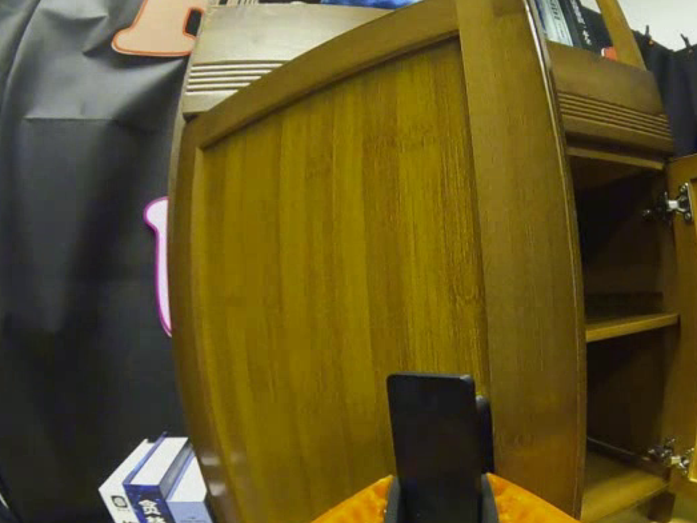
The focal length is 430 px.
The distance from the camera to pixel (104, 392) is 55.6cm.
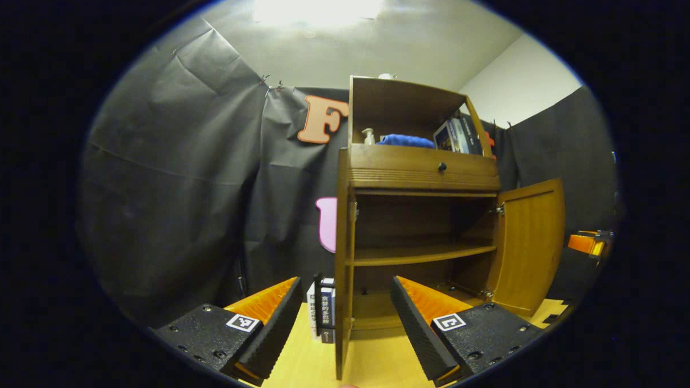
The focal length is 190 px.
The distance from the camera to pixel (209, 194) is 45.4cm.
